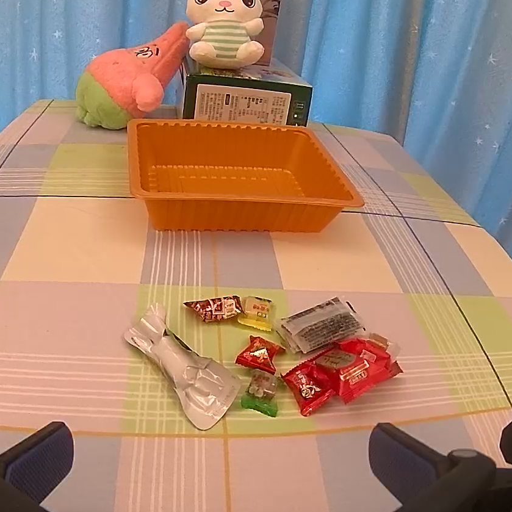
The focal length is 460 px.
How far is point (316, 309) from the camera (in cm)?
41.9
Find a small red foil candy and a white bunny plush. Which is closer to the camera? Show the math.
Small red foil candy: pixel (306, 380), depth ≈ 35.7 cm
White bunny plush: pixel (221, 11), depth ≈ 59.8 cm
Depths: 35.7 < 59.8
Answer: small red foil candy
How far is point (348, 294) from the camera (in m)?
0.48
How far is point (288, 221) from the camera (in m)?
0.53
